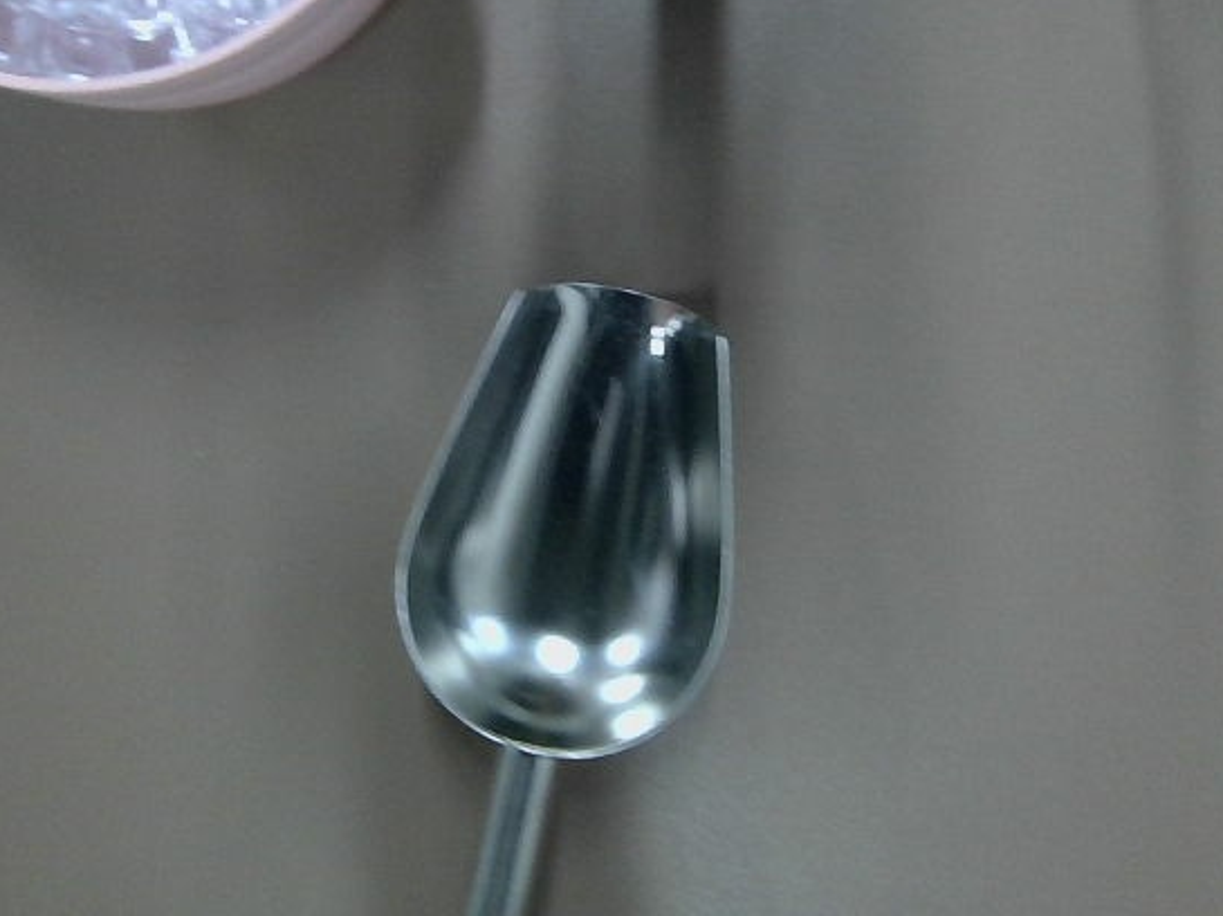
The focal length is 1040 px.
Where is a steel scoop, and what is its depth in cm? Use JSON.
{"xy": [568, 546], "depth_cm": 31.5}
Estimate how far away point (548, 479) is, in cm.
31.7
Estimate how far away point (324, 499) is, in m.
0.355
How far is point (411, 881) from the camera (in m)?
0.343
